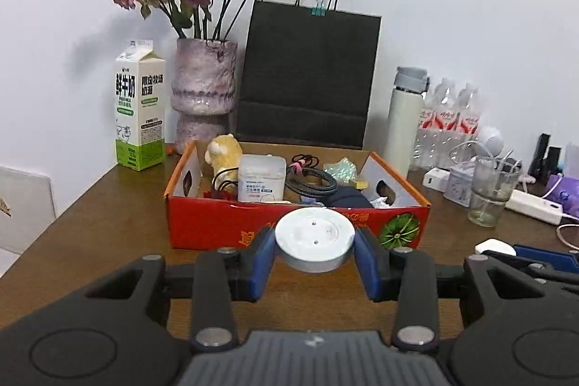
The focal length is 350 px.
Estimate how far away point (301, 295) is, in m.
0.341
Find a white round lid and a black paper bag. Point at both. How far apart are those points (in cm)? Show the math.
White round lid: at (313, 236), depth ≈ 13.7 cm
Black paper bag: at (308, 67), depth ≈ 64.2 cm
Offset in the image plane ≈ 19.3 cm
Depth offset = 64.2 - 13.7 = 50.5 cm
Total distance = √(offset in the image plane² + depth offset²) = √(19.3² + 50.5²) = 54.1 cm
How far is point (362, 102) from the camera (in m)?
0.657
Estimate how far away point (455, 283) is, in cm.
9.4
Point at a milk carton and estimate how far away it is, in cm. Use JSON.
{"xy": [138, 69], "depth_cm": 51.4}
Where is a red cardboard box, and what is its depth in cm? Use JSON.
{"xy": [200, 224], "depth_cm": 37.1}
